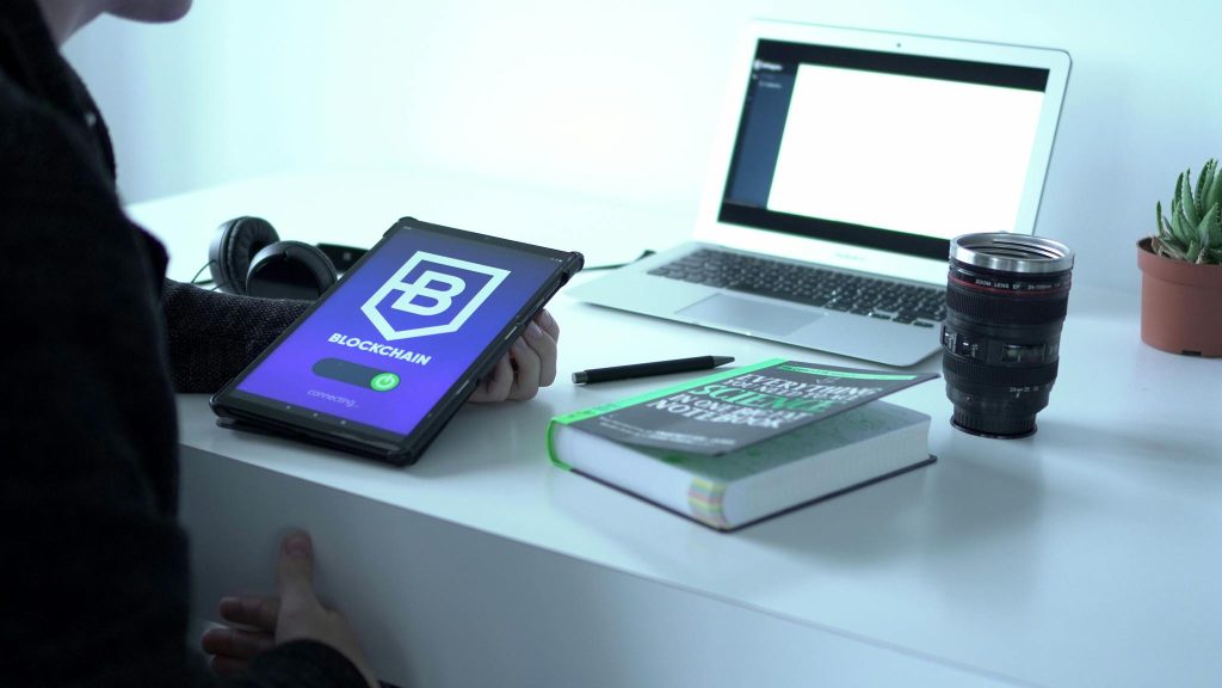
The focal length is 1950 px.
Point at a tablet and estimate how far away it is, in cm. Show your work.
Position in the image: (395, 343)
Opposite edges: (234, 428), (578, 255)
Size in the image = √((578 - 234)² + (428 - 255)²) = 385 px
True size ≈ 22.9 cm
Depth = focal length · true size / size in the image = 1950 · 22.9 / 385 = 116.0 cm
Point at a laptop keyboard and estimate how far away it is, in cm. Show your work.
Position in the image: (810, 286)
Opposite edges: (649, 271), (945, 309)
Size in the image = √((945 - 649)² + (309 - 271)²) = 298 px
True size ≈ 22.1 cm
Depth = focal length · true size / size in the image = 1950 · 22.1 / 298 = 144.6 cm
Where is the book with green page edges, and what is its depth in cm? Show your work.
Position in the image: (746, 440)
Opposite edges: (551, 458), (929, 422)
Size in the image = √((929 - 551)² + (458 - 422)²) = 380 px
True size ≈ 20.9 cm
Depth = focal length · true size / size in the image = 1950 · 20.9 / 380 = 107.2 cm
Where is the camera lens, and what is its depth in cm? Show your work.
Position in the image: (1004, 331)
Opposite edges: (991, 436), (1013, 235)
Size in the image = √((1013 - 991)² + (436 - 235)²) = 202 px
True size ≈ 11.8 cm
Depth = focal length · true size / size in the image = 1950 · 11.8 / 202 = 113.9 cm
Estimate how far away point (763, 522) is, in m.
1.047
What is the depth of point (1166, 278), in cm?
133.6
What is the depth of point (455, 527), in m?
1.038
